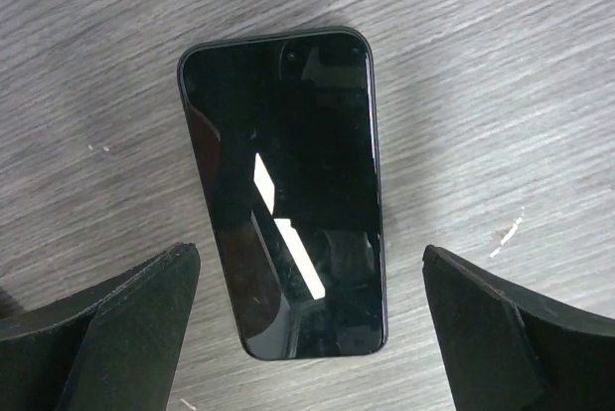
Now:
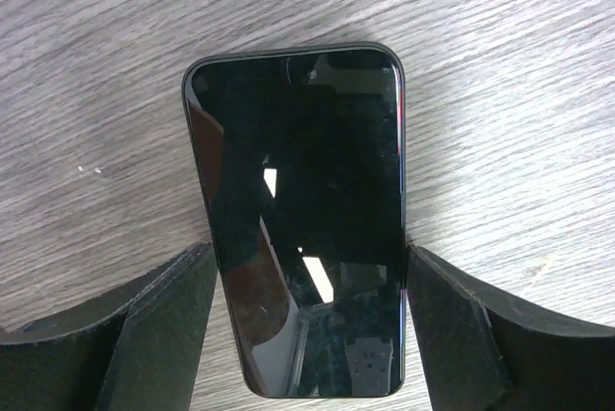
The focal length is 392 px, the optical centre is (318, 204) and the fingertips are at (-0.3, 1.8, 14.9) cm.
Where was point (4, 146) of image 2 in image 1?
[20, 128]
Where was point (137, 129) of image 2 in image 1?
[142, 110]
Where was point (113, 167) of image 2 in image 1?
[121, 145]
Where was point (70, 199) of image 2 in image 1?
[80, 176]
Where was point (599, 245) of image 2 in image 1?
[558, 208]
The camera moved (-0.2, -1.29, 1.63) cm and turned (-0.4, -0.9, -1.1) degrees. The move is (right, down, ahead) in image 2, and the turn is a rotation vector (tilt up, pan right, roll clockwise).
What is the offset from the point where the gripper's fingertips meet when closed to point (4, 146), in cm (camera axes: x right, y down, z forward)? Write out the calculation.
Match in image 1: (20, 128)
Lens distortion: small
Without the rotation = (20, 128) rotated by (0.4, 0.9, 1.1) degrees = (31, 120)
Shift in x = 31 − 4 = 27 px
Pixels from centre = 31 − 318 = -287 px
Depth = (focal length × move right − pixels from centre × move ahead) ÷ shift = (392 × (-0.2) − (-287) × 1.63) ÷ 27 = (-78.4 − (-467.81)) ÷ 27 = 389.41 ÷ 27 = 14.4 cm
Right of the camera ≈ -11.7 cm
Down from the camera ≈ -2.1 cm
Offset = (right, down, depth) − fingertips = (-11.7, -2.1, 14.4) − (-0.3, 1.8, 14.9) = (-11.4, -3.9, -0.5) cm
Between the fingers? no
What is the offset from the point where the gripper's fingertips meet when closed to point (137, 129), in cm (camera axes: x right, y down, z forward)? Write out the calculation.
Match in image 1: (142, 110)
Lens distortion: small
Without the rotation = (142, 110) rotated by (0.4, 0.9, 1.1) degrees = (151, 104)
Shift in y = 104 − 129 = -25 px
Pixels from centre = 104 − 204 = -100 px
Depth = (focal length × move down − pixels from centre × move ahead) ÷ shift = (392 × (-1.29) − (-100) × 1.63) ÷ (-25) = (-505.68 − (-163)) ÷ (-25) = -342.68 ÷ (-25) = 13.7 cm
Right of the camera = (x − centre x) × depth ÷ focal length = (137 − 318) × 13.7 ÷ 392 = -6.3 cm
Down from the camera = (y − centre y) × depth ÷ focal length = (129 − 204) × 13.7 ÷ 392 = -2.6 cm
Offset = (right, down, depth) − fingertips = (-6.3, -2.6, 13.7) − (-0.3, 1.8, 14.9) = (-6.0, -4.4, -1.2) cm
Between the fingers? no
